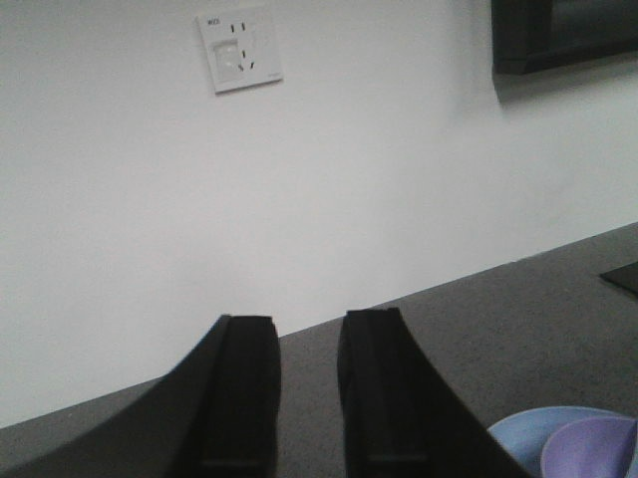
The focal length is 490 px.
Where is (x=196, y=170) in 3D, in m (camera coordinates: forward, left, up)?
(0.615, 0.140, 0.060)

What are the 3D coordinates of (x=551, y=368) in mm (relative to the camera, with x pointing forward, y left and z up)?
(578, -282, -175)

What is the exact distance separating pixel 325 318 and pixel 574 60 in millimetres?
486

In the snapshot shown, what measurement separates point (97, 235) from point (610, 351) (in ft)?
2.070

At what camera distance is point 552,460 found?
1.350 feet

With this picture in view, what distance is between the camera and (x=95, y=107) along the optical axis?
0.560 metres

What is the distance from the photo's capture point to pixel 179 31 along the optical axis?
56.4 cm

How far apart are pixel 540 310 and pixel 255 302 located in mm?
393

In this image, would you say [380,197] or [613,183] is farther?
[613,183]

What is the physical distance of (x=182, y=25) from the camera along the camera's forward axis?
0.562 metres

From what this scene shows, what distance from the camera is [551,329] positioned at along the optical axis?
0.642 m

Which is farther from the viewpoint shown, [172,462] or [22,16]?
[22,16]

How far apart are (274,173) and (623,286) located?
0.511 metres

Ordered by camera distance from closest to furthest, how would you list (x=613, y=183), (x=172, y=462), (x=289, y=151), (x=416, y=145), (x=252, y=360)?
1. (x=172, y=462)
2. (x=252, y=360)
3. (x=289, y=151)
4. (x=416, y=145)
5. (x=613, y=183)

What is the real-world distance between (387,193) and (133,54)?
37.5 centimetres

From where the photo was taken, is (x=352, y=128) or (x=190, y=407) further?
(x=352, y=128)

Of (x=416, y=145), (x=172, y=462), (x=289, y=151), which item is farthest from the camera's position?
(x=416, y=145)

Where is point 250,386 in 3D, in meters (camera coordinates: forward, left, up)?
(0.086, 0.010, -0.029)

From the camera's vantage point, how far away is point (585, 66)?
73.9 centimetres

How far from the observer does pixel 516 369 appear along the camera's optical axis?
58.5 centimetres

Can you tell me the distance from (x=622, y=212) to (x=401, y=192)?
0.431m

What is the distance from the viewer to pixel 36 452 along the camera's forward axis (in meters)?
0.589

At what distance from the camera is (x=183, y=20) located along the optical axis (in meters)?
0.561
